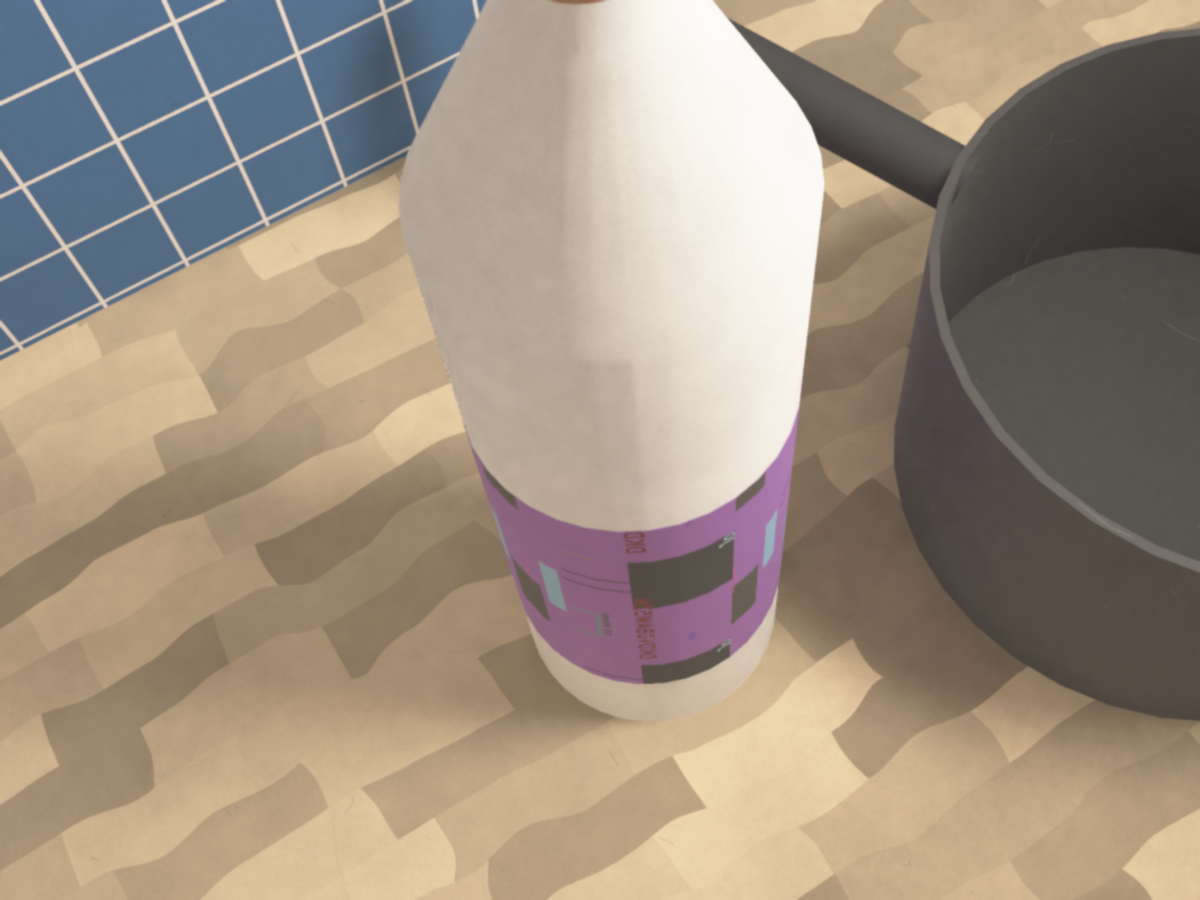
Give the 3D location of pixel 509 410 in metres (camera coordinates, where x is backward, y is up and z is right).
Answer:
(-0.291, 0.008, -0.019)

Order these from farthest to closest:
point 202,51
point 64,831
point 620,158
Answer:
point 202,51 > point 64,831 > point 620,158

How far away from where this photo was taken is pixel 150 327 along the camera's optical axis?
1.833 feet

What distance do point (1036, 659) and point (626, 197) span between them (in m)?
0.28

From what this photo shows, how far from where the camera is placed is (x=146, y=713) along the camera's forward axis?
48.0 cm

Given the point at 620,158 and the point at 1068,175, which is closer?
the point at 620,158

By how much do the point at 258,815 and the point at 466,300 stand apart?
0.26 metres

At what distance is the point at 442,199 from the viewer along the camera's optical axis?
0.858 feet

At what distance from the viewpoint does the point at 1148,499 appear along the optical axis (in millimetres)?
487

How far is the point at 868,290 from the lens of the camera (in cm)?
54.2

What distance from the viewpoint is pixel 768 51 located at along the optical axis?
1.430 feet

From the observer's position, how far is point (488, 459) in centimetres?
33.1

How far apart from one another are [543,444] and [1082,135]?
27.6 centimetres

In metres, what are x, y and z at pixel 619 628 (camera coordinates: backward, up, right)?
(-0.389, -0.051, 0.006)

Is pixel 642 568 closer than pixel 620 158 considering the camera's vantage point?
No

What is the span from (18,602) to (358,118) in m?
0.23

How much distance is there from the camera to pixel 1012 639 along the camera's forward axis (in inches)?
18.03

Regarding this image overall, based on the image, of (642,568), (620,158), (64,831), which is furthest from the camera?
(64,831)

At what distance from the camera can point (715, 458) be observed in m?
0.31

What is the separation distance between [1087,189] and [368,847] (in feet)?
1.14

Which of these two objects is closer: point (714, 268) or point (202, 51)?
point (714, 268)

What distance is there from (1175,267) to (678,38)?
0.37m

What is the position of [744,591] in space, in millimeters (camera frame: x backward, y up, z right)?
(-393, -41, 42)
